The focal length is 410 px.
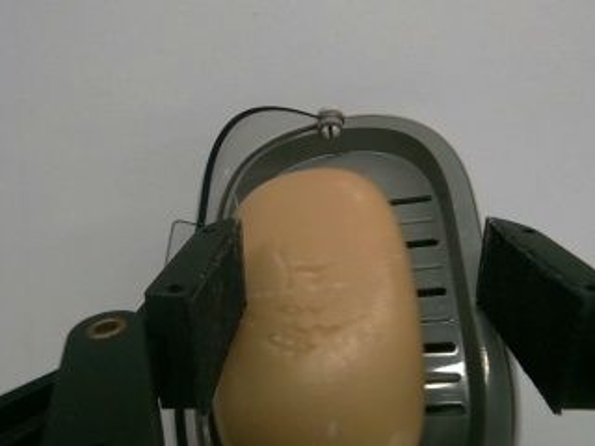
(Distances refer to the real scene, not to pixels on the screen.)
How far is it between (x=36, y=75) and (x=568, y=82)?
0.949 feet

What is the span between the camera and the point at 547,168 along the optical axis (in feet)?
0.64

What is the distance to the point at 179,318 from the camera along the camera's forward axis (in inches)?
2.61

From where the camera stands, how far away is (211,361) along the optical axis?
7.3 cm

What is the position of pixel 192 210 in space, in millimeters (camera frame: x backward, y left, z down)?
(-181, 46, -5)

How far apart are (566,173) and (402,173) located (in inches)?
4.46

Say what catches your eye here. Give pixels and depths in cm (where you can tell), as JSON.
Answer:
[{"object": "small screw", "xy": [328, 119], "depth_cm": 13.8}, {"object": "soap dish", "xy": [445, 186], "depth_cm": 12.4}, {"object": "table", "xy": [66, 112], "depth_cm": 20.5}, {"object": "thin dark wire", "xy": [216, 151]}]

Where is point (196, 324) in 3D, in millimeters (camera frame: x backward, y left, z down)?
(-67, 17, 17)

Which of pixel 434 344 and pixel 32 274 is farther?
pixel 32 274

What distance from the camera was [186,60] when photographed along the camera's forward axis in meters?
0.22

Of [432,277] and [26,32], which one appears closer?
[432,277]

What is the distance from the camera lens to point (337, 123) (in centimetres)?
13.7

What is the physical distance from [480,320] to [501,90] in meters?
0.17

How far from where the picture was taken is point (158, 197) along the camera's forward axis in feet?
0.60

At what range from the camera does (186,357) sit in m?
0.07

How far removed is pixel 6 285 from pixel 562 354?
0.19 metres

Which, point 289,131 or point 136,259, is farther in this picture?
point 136,259

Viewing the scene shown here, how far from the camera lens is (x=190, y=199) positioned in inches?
7.23
